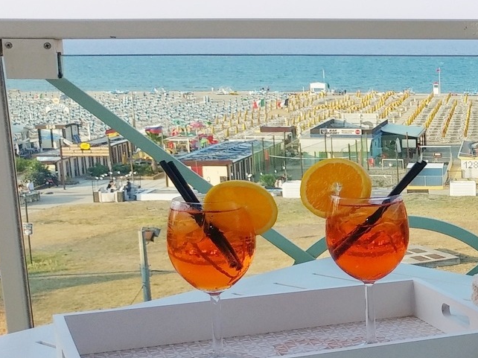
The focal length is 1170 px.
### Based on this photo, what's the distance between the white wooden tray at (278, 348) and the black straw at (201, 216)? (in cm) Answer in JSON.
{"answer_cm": 18}

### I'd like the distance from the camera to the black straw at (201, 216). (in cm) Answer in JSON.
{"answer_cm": 122}

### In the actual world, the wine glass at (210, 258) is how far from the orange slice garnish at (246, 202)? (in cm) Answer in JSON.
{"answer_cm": 9}

